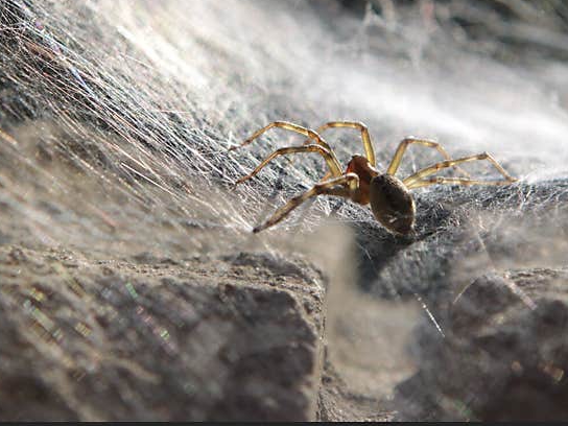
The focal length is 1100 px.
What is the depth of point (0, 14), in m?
0.125
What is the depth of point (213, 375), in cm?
9.1
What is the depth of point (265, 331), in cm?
9.4
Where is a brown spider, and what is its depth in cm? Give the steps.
Pixel: (369, 175)
Opposite edges: (229, 150), (513, 182)
Size in pixels = sqrt((513 - 229)**2 + (182 - 150)**2) = 286 px
Real size ~ 3.3 cm
Depth = focal length * real size / size in pixels = 1100 * 3.3 / 286 = 12.7 cm
